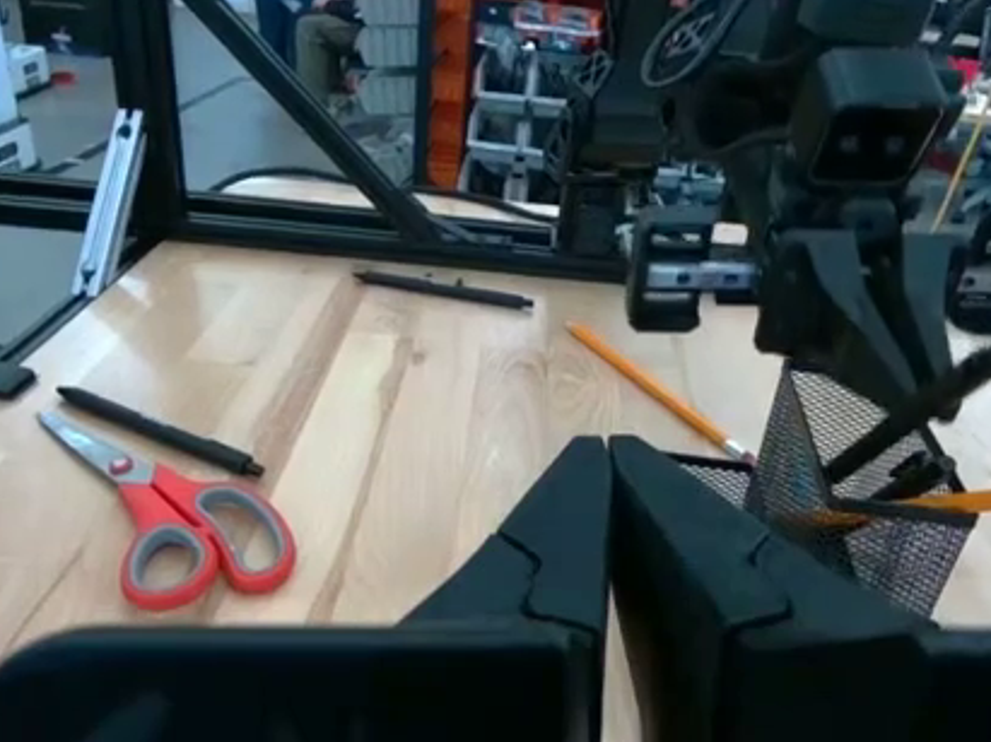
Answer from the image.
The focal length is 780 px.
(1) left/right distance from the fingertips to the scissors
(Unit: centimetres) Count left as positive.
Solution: +17
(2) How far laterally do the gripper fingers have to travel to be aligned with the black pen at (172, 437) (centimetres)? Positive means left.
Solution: +20
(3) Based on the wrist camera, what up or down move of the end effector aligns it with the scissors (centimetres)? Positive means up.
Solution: -15
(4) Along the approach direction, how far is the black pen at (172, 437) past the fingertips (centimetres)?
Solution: 27
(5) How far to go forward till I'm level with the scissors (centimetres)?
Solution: 22
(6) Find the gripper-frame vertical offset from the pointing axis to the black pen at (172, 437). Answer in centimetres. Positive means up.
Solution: -14
